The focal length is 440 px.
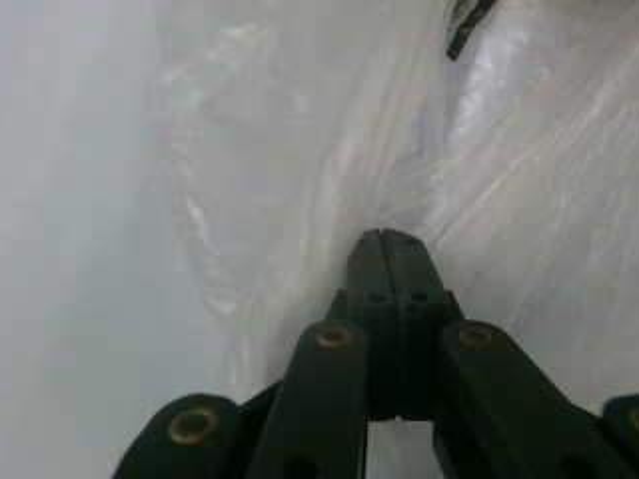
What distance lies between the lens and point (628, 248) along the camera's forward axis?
0.12 meters

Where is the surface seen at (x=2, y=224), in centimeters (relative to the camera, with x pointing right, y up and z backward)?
(-10.0, 0.5, -14.1)

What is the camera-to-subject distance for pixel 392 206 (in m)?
0.13

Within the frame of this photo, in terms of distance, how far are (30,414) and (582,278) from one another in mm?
172

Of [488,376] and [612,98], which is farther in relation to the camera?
[612,98]

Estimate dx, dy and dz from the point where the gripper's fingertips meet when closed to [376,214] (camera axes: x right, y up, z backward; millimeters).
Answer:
(2, 15, -17)

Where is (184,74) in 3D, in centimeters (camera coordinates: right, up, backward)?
(-4.3, 5.2, -14.0)

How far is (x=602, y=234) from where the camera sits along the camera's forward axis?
121 millimetres

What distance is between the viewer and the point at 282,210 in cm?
13.1

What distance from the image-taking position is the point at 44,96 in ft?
0.48

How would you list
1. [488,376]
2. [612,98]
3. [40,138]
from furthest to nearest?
[40,138], [612,98], [488,376]

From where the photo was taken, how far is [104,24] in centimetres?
14.5

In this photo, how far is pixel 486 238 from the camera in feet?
0.41

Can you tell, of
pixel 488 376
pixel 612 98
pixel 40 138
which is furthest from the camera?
pixel 40 138

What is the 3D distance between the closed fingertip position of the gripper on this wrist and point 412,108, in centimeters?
4.9

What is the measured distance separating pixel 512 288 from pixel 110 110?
136 millimetres

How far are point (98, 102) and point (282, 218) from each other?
0.07 m

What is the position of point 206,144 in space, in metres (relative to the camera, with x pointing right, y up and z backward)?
(-0.034, 0.029, -0.134)

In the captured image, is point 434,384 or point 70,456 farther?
point 70,456

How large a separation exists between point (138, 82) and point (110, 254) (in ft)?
0.18

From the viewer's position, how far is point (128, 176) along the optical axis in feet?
0.46

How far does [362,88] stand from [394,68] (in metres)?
0.01

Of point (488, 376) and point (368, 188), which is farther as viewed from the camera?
point (368, 188)

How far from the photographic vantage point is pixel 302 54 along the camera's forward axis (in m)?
0.13

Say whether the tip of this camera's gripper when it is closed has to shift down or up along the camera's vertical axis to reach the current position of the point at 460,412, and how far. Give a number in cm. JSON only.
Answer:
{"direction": "down", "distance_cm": 1.9}

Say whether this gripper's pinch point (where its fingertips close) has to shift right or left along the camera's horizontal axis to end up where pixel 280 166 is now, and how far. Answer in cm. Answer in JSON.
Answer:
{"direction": "left", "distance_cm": 2.7}

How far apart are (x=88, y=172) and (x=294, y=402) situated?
11.4 centimetres
